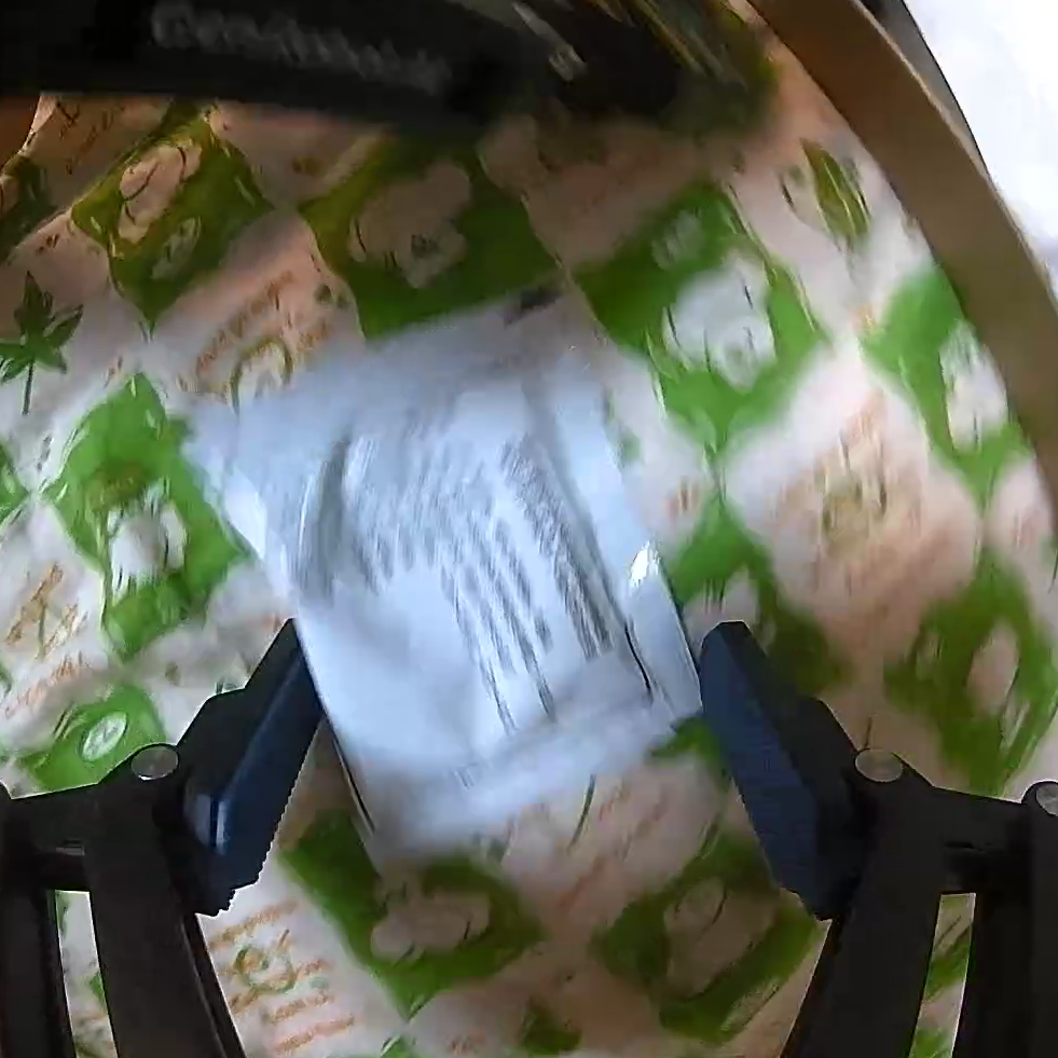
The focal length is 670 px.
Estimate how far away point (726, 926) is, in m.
0.09
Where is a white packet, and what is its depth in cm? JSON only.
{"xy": [434, 500], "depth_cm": 9.9}
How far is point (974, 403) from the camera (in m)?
0.10
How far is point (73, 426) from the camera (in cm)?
10.1
